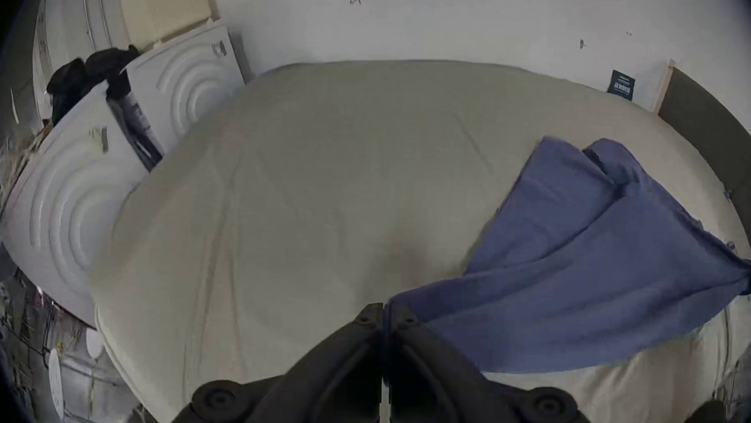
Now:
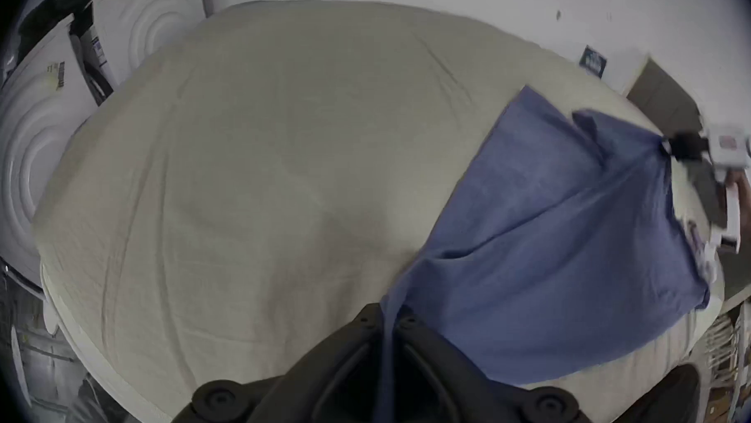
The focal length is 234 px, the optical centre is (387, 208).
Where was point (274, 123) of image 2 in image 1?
[331, 231]
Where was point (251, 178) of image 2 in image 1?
[318, 290]
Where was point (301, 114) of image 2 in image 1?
[355, 222]
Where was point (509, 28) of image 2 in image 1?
[536, 64]
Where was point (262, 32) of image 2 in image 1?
[302, 108]
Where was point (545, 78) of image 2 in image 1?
[578, 126]
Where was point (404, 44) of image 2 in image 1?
[440, 118]
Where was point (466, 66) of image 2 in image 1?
[502, 136]
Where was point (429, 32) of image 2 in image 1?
[462, 94]
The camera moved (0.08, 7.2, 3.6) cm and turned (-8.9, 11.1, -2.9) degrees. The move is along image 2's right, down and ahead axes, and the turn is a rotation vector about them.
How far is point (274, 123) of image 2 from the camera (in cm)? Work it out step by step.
Same point in image 1: (331, 231)
Lens distortion: too large to triangulate
Depth ≈ 22.0 cm
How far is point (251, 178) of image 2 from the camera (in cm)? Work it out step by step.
Same point in image 1: (318, 290)
Lens distortion: too large to triangulate
Depth ≈ 18.4 cm
